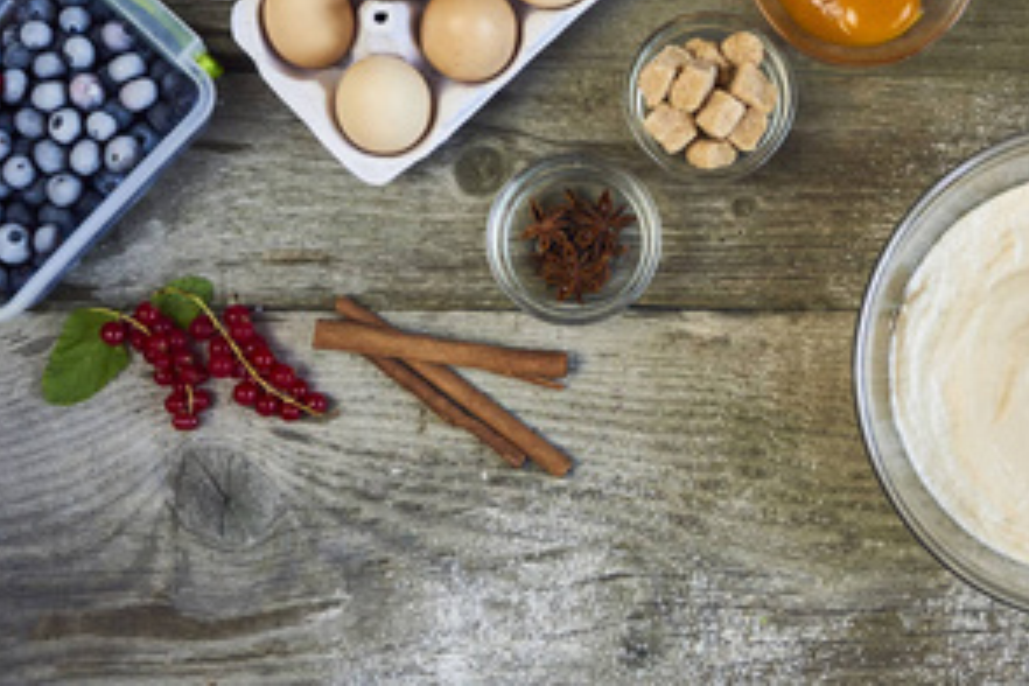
Q1. Find the distance between the red currant bunch located at (211,362) and the camera. Use mm.
A1. Estimated at 851 mm.

Q2. At what distance from the camera does the spot at pixel (988,267) appear, in mm?
A2. Somewhere near 832 mm.

Q3. Is the cinnamon stick located at (439,348) more distant from the camera than 1400 mm?
A3. No

Q4. Tell me the distance from the camera to the spot at pixel (712,299). Use mm.
A4. The depth is 865 mm.

Q5. If I'm looking through this camera, how far away is the spot at pixel (715,152), in mm?
A5. About 844 mm from the camera.

Q6. For this image, determine the depth of the spot at pixel (551,201). Use mm.
A6. The camera is 873 mm from the spot at pixel (551,201).

